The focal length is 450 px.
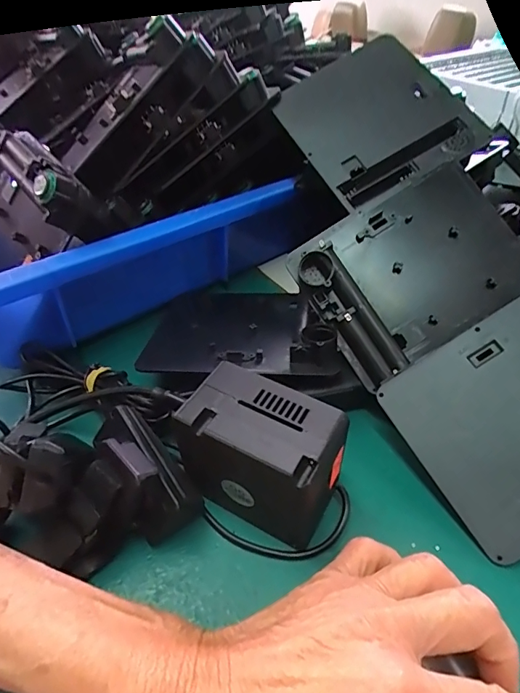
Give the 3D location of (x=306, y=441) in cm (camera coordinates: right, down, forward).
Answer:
(2.1, 4.3, 20.5)

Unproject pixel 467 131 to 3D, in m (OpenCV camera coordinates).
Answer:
(0.143, -0.148, 0.313)

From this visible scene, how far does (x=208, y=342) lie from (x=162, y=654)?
0.594ft

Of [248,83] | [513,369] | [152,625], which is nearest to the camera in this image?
[152,625]

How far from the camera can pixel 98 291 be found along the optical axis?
31.4 cm

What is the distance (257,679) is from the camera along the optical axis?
16.2cm

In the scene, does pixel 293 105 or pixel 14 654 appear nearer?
pixel 14 654

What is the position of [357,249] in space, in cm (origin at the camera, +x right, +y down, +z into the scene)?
(6.5, -6.5, 30.3)

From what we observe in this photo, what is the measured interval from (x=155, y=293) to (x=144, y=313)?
2.4 centimetres

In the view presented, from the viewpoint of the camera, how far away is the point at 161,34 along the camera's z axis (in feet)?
0.96

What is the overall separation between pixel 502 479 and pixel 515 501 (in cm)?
1.2

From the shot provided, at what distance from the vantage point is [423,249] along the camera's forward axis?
0.30m

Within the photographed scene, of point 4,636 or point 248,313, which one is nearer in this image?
point 4,636

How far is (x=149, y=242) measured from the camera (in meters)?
0.31

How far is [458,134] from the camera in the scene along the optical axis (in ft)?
1.04

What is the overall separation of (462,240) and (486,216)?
0.071 ft

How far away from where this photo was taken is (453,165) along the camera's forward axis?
11.94 inches

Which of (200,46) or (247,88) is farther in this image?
(247,88)

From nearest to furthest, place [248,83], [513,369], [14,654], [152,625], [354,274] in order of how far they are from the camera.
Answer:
1. [14,654]
2. [152,625]
3. [513,369]
4. [354,274]
5. [248,83]

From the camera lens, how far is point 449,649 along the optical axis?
174 mm

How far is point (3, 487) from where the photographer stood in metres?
0.22

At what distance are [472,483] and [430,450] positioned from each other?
1.07 inches

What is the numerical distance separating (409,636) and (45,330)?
0.938 feet
